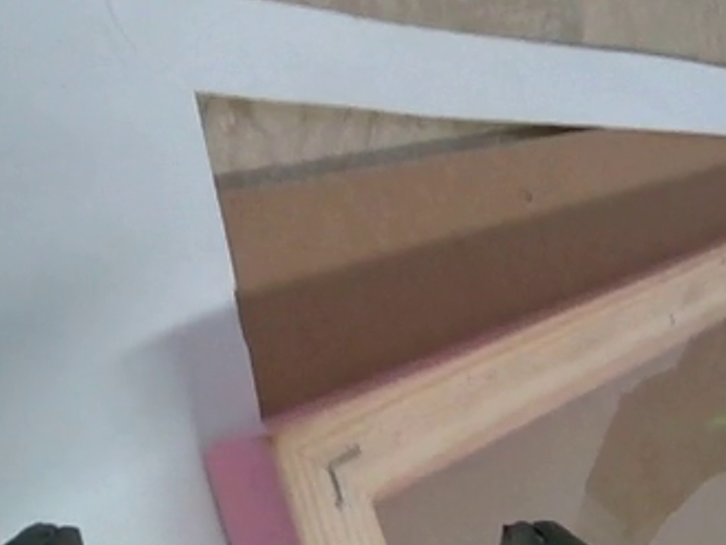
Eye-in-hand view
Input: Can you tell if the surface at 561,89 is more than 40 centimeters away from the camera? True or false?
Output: False.
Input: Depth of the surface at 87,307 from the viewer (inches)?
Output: 5.5 inches.
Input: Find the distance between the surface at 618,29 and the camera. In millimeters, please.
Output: 270 millimeters.
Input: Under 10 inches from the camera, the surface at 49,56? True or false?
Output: True.
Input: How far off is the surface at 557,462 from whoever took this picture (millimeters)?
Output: 199 millimeters.
